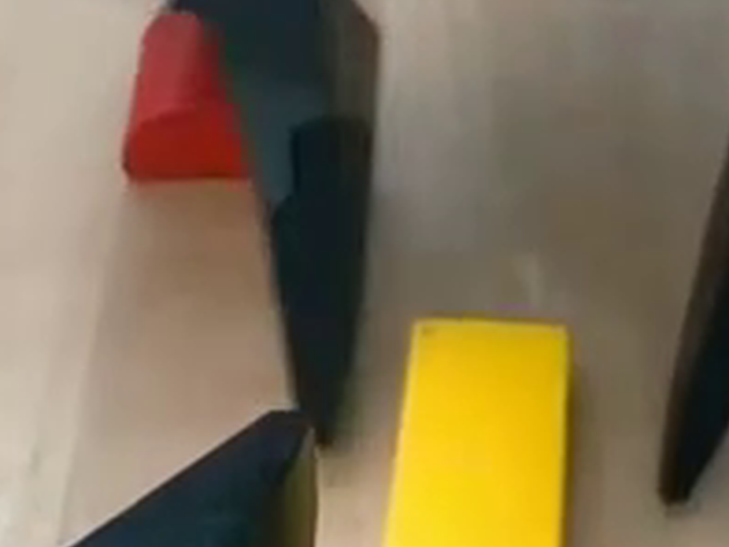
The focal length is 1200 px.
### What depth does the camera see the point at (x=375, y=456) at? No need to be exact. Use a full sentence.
From where the picture was taken, the point at (x=375, y=456) is about 0.19 meters away.

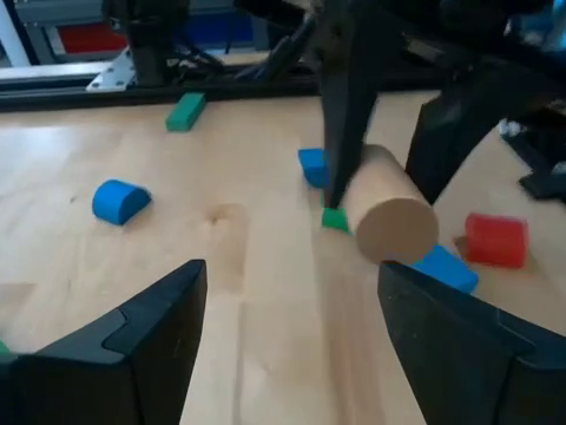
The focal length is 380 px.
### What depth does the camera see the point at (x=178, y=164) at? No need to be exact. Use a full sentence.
From where the picture was taken, the point at (x=178, y=164) is about 0.35 meters away.

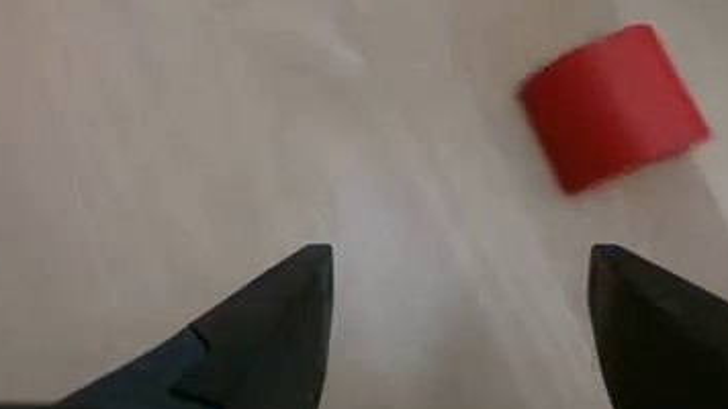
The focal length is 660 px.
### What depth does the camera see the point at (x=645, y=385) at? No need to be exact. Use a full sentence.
From where the picture was taken, the point at (x=645, y=385) is about 0.09 meters away.

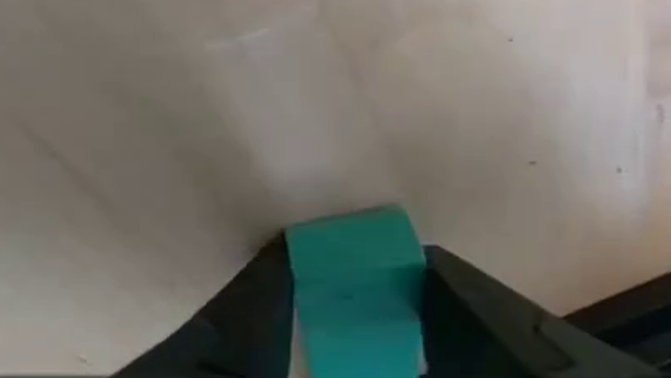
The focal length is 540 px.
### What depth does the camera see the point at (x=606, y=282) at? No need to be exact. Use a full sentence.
From where the picture was taken, the point at (x=606, y=282) is about 0.12 meters away.

